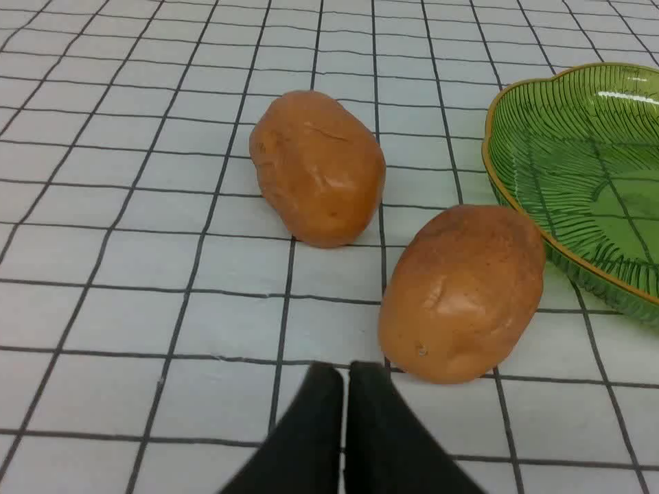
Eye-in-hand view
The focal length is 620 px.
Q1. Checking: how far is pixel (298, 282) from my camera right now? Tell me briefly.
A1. In camera coordinates, pixel (298, 282) has a depth of 316 millimeters.

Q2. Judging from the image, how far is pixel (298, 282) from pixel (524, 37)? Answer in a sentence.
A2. The segment joining pixel (298, 282) and pixel (524, 37) has a length of 384 millimeters.

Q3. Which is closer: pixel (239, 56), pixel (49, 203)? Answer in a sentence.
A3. In this photo, of pixel (239, 56) and pixel (49, 203), the one closer to the camera is pixel (49, 203).

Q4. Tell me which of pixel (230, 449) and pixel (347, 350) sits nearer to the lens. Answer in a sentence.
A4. Looking at pixel (230, 449) and pixel (347, 350), the camera sits closer to pixel (230, 449).

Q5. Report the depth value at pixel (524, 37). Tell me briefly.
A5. The range from the camera to pixel (524, 37) is 571 millimeters.

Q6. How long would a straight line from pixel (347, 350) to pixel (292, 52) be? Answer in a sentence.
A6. In the real scene, pixel (347, 350) and pixel (292, 52) are separated by 307 millimeters, point to point.

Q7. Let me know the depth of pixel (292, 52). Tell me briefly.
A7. In camera coordinates, pixel (292, 52) has a depth of 509 millimeters.

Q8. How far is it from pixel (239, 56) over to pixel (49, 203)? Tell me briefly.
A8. Pixel (239, 56) and pixel (49, 203) sit about 213 millimeters from each other.

